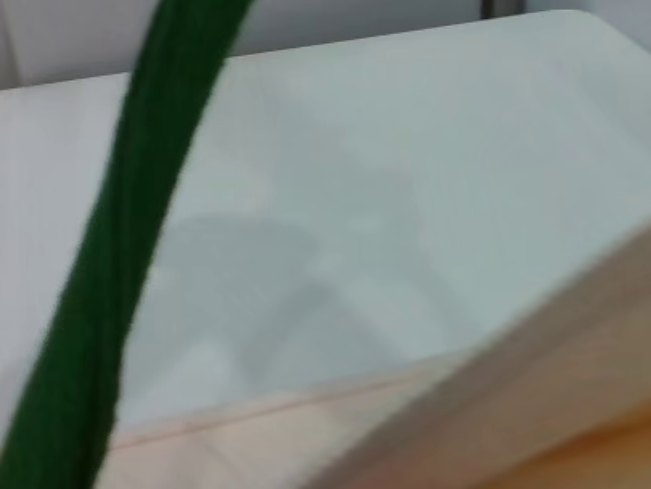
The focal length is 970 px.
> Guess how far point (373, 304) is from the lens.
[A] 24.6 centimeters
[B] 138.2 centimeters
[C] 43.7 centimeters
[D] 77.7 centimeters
C
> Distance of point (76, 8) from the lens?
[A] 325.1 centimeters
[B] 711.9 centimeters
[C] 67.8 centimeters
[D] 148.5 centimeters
C
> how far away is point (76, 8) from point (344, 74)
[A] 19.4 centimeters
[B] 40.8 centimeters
A
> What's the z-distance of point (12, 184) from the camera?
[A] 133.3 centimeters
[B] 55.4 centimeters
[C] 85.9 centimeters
B
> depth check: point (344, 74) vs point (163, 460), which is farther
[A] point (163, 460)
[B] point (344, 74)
B
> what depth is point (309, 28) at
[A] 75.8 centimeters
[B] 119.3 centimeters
A
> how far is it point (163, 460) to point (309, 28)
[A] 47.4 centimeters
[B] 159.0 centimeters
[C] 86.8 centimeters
A
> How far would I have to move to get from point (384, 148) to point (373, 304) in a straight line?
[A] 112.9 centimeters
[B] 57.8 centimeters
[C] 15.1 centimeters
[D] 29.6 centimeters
C
